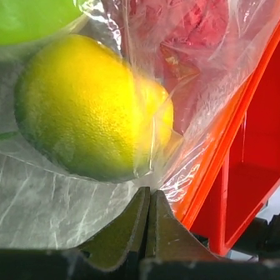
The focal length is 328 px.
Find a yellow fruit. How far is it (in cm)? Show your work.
Pixel: (87, 105)
Edges: (26, 65), (152, 157)
Size in the image = sqrt((152 - 26)^2 + (157 - 65)^2) = 156 px
True size: about 6.0 cm
Distance from the camera = focal length * true size / size in the image = 328 * 6.0 / 156 = 12.6 cm
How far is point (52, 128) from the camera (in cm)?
12.1
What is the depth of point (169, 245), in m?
0.083
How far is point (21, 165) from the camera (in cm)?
20.8
